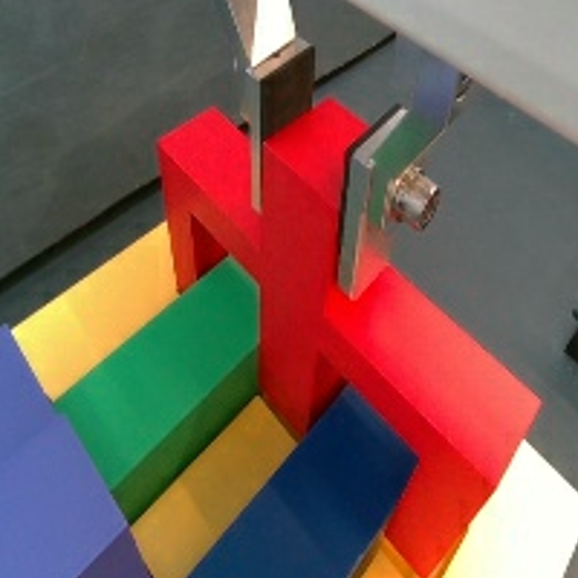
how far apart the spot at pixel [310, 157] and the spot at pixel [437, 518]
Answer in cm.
Taking depth into account, the spot at pixel [310, 157] and the spot at pixel [437, 518] are 9.4 centimeters apart.
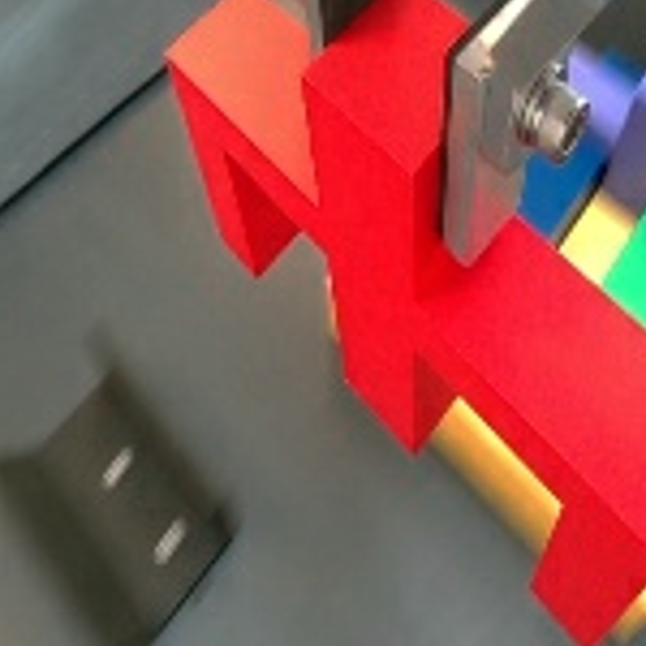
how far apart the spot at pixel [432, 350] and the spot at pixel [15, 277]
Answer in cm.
Taking depth into account, the spot at pixel [432, 350] and the spot at pixel [15, 277] are 41.2 centimeters apart.
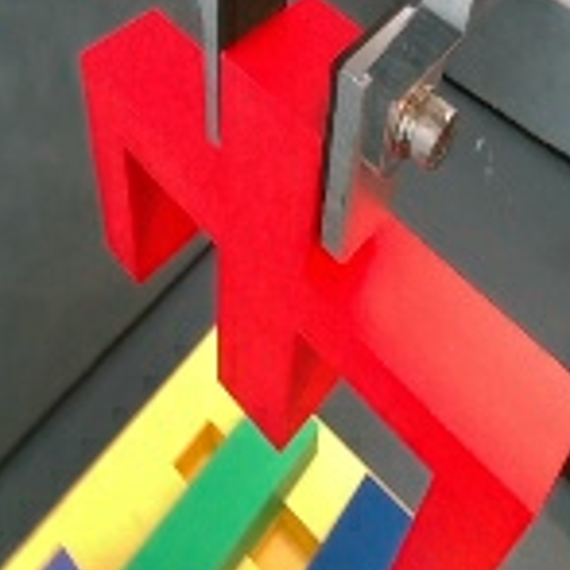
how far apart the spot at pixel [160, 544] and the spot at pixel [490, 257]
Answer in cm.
Taking depth into account, the spot at pixel [160, 544] and the spot at pixel [490, 257] are 34.7 centimeters apart.
